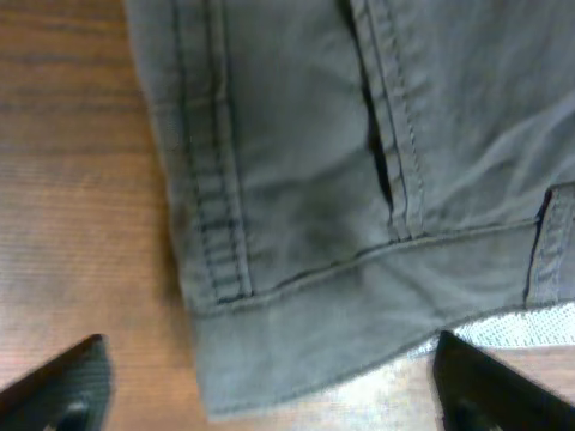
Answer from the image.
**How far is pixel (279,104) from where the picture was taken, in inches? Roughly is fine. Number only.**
4

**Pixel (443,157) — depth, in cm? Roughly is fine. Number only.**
12

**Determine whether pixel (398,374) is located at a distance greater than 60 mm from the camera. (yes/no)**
Yes.

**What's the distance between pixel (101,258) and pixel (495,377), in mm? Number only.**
99

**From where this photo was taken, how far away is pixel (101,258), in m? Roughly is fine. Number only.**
0.11

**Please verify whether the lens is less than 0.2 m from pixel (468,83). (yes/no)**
Yes.

